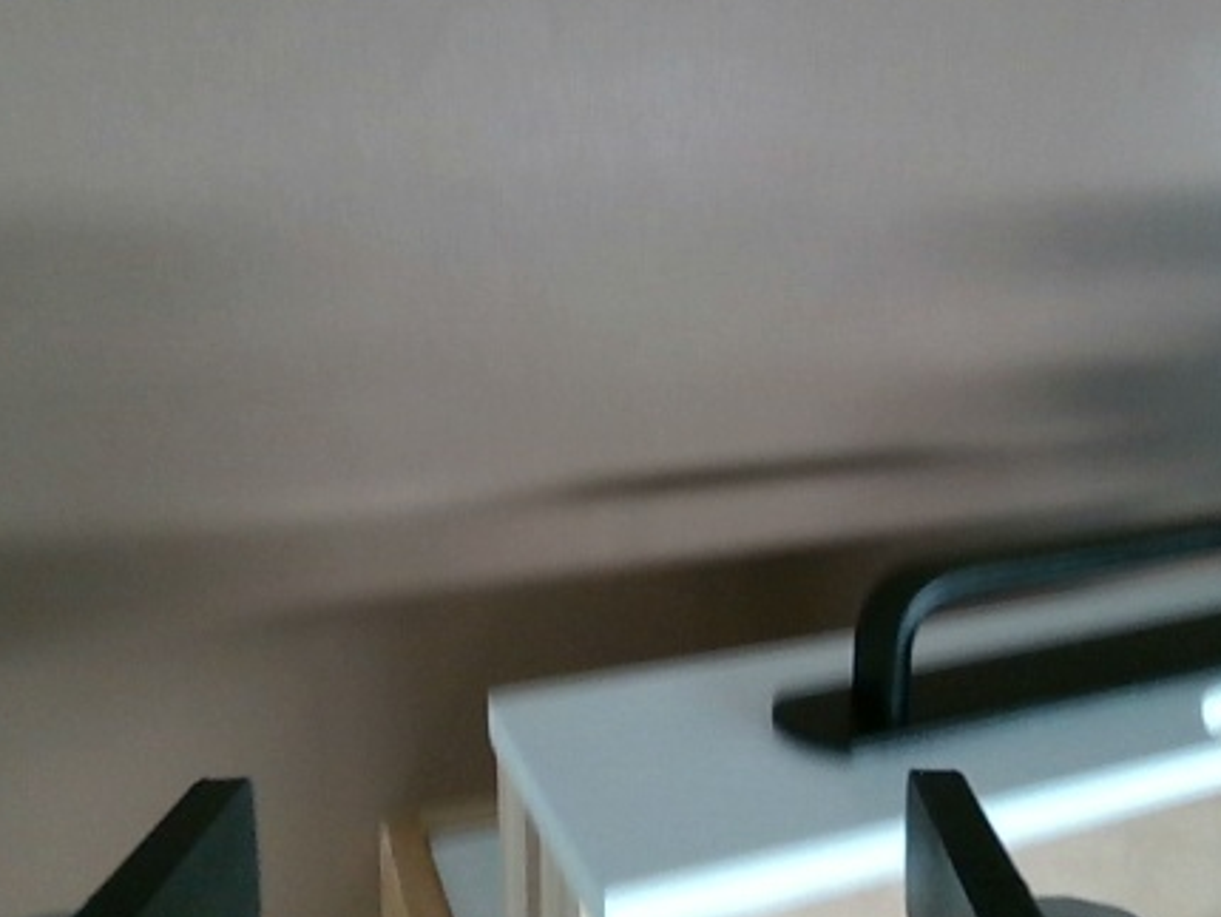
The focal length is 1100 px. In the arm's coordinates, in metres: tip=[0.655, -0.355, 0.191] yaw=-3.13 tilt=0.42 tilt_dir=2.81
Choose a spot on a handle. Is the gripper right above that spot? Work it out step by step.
Handle: at (910, 594)
Going straight down, the gripper lands at: (383, 463)
Offset right in the image ≈ 0.088 m
Offset up in the image ≈ -0.002 m
Image right, in the arm's axes = (cos(yaw), sin(yaw)) = (cos(-3.13), sin(-3.13)) = (-1.000, -0.012)
Image up, in the arm's axes = (-sin(yaw), cos(yaw)) = (0.012, -1.000)
Move = offset right * image right + offset up * image up = 0.088 * (-1.000, -0.012) + (-0.002) * (0.012, -1.000) = (-0.088, 0.001) m
New position = tip + move = (0.655, -0.355) + (-0.088, 0.001) = (0.567, -0.354) m
Length of the move = sqrt((-0.088)^2 + 0.001^2) = 0.088 m
Lined up (within 0.02 m)? 0.088 >= 0.02, so no
